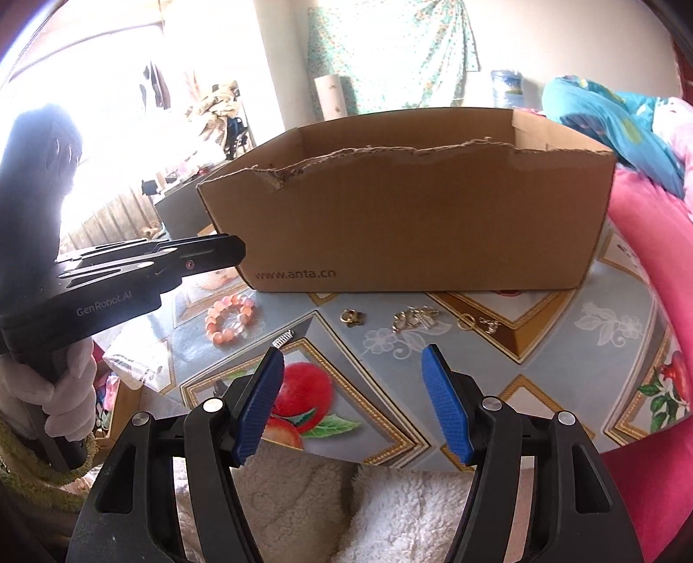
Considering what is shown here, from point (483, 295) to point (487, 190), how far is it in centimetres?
7.4

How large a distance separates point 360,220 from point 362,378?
8.7 cm

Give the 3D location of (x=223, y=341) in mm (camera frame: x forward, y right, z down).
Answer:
(180, -90, 44)

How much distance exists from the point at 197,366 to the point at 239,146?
7.044 ft

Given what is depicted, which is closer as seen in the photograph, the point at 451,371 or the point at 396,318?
the point at 451,371

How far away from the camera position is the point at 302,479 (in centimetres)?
10.6

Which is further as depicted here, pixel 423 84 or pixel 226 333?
pixel 423 84

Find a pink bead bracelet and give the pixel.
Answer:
(231, 315)

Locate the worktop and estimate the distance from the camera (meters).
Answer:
(545,348), 0.120 meters

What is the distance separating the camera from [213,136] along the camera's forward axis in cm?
154.9

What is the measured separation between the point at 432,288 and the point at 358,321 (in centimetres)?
5.3

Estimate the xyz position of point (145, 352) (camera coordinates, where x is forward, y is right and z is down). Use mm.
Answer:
(188, -183, 63)

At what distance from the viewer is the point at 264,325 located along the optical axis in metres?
0.186

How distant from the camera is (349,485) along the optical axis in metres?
0.101

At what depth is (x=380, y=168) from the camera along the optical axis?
0.404ft

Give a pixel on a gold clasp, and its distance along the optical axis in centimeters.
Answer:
(351, 316), 17.5 centimeters

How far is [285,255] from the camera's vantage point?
179 millimetres

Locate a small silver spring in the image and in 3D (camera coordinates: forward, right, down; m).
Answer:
(283, 338), at (0.172, -0.041, 0.037)

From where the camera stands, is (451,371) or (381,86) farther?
(381,86)

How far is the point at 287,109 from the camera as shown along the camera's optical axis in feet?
5.547

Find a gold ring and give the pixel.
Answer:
[465,322]

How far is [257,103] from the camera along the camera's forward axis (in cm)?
156.6

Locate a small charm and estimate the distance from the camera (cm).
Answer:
(488,325), 14.4 cm
